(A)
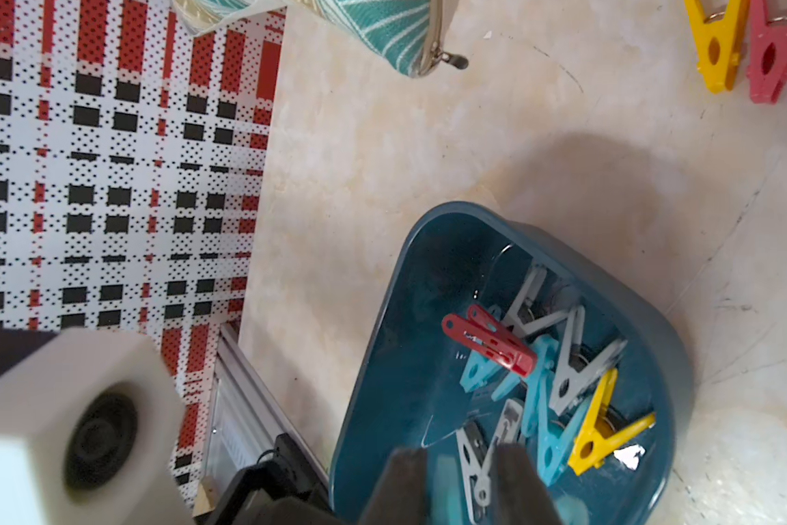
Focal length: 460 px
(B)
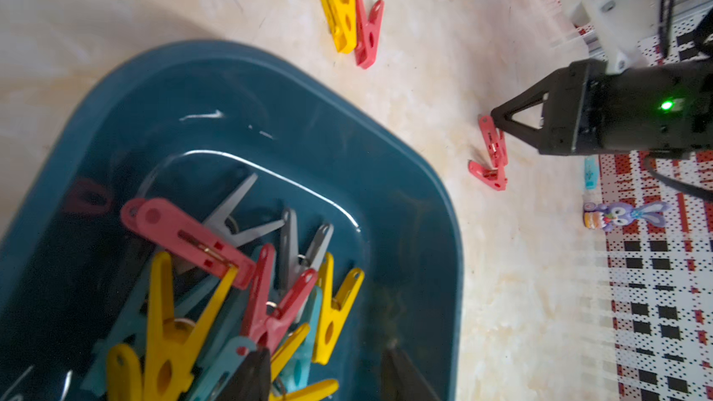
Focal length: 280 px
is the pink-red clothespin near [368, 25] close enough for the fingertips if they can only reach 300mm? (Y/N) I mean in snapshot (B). Y.
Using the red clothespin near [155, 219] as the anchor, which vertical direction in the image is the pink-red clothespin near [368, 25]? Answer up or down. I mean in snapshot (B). Up.
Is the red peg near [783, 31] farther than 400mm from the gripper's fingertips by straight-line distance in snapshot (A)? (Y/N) N.
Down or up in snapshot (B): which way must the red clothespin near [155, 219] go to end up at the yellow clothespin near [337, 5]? Up.
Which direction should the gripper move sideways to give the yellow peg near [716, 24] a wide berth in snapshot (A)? Left.
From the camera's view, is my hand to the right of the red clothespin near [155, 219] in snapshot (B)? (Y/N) Y.
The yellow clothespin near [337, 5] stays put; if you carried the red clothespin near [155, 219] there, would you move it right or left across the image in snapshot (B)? Right.
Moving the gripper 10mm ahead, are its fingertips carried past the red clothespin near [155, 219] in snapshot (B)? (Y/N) N.
